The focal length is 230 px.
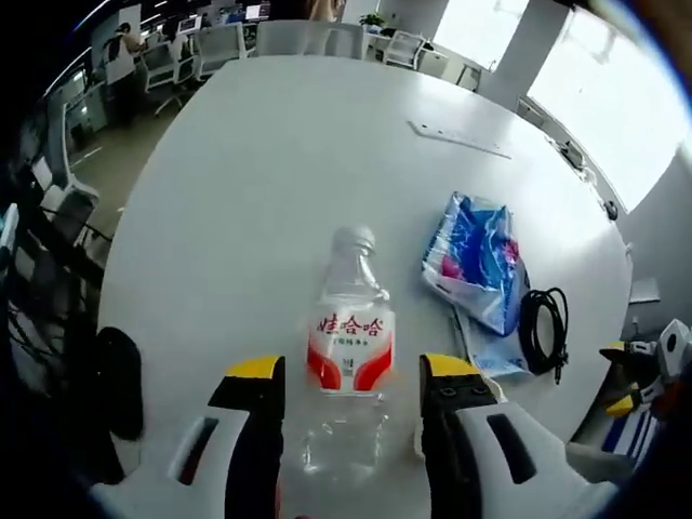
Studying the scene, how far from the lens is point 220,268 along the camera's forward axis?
167 mm

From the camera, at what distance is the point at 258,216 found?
0.653 feet

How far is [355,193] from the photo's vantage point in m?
0.237

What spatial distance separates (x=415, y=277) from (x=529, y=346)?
0.492ft

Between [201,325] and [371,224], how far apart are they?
17.7 centimetres

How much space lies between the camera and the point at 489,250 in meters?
0.178

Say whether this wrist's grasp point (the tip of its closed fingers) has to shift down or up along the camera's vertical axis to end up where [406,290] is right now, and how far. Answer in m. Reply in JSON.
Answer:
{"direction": "up", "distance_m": 0.023}

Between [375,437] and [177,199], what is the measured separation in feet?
0.955

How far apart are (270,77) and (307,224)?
47.3 cm

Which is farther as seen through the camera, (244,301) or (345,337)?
(244,301)

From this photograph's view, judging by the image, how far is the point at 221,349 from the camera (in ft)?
0.452

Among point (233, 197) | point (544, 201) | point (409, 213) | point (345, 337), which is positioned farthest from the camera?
point (544, 201)

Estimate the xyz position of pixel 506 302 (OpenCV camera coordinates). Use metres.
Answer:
(0.157, 0.045, 0.193)

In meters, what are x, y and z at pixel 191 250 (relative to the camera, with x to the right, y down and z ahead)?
(-0.144, -0.007, 0.168)

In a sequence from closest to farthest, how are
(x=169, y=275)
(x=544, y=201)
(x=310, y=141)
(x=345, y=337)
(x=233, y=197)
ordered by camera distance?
1. (x=345, y=337)
2. (x=169, y=275)
3. (x=233, y=197)
4. (x=310, y=141)
5. (x=544, y=201)

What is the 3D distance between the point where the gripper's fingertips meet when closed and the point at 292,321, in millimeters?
56

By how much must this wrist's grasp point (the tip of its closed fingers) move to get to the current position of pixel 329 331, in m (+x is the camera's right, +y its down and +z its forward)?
(-0.010, -0.013, -0.011)

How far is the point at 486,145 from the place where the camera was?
406 millimetres

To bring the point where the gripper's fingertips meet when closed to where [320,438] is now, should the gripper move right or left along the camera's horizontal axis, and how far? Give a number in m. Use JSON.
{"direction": "left", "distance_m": 0.020}

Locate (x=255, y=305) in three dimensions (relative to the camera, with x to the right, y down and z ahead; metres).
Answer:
(-0.074, 0.036, 0.161)

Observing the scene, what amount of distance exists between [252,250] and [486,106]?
1.009 metres

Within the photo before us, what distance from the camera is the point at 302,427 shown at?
12.4cm

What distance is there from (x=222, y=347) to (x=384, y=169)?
0.257 meters

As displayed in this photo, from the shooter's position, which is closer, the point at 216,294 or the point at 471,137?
the point at 216,294

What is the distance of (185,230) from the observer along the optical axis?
0.574 feet

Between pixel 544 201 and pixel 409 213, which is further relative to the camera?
pixel 544 201

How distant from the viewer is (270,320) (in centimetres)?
15.8
